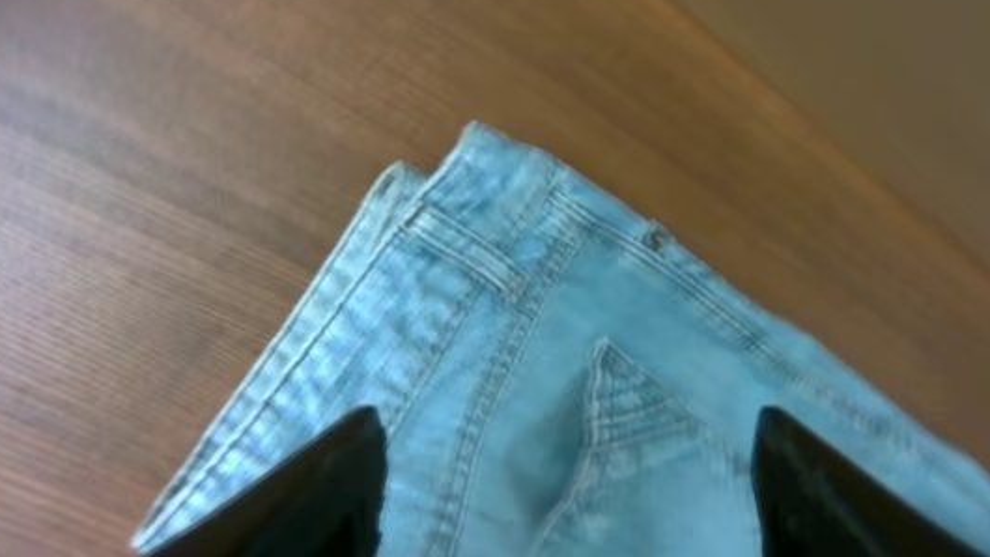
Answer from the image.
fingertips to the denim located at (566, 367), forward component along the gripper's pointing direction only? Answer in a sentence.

Along where the gripper points, the separation between its tips and the denim located at (566, 367) is 151 mm.

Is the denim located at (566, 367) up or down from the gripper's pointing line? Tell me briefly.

Move the gripper down.

